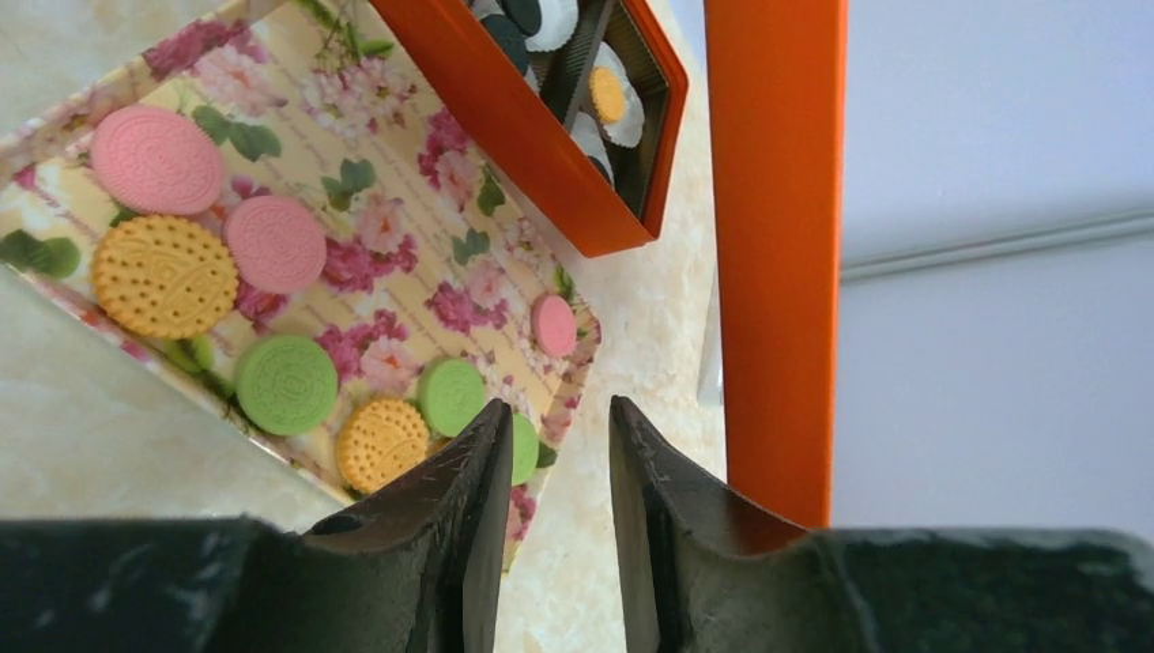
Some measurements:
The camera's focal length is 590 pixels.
> If the camera had to dodge the orange cookie at pixel (162,261), which way should it dodge, right or left?
Right
> For the quickest grab of the floral tray at pixel (290,75), should the gripper parked at the right or left edge of the picture be used?
Left
